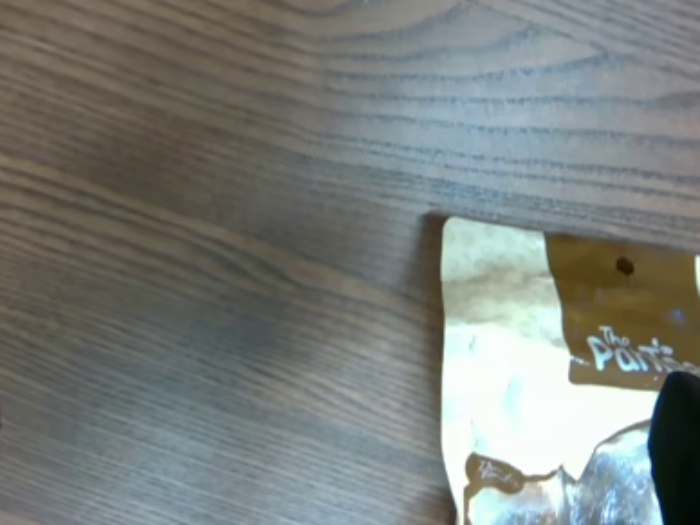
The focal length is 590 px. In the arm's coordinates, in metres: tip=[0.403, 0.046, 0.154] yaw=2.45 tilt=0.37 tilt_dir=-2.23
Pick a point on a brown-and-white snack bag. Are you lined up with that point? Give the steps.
Brown-and-white snack bag: pixel (583, 316)
Where the gripper would land: (309, 246)
Error right in the image ~ 0.112 m
Error up in the image ~ -0.024 m
Image right, in the arm's axes = (cos(yaw), sin(yaw)) = (cos(2.45), sin(2.45)) = (-0.770, 0.638)
Image up, in the arm's axes = (-sin(yaw), cos(yaw)) = (-0.638, -0.770)
Move = error right * image right + error up * image up = 0.112 * (-0.770, 0.638) + (-0.024) * (-0.638, -0.770) = (-0.071, 0.090) m
Goal = tip + move = (0.403, 0.046) + (-0.071, 0.090) = (0.332, 0.136) m
Distance to move = sqrt((-0.071)**2 + 0.090**2) = 0.115 m
Lined up (within 0.02 m)? 0.115 >= 0.02, so no
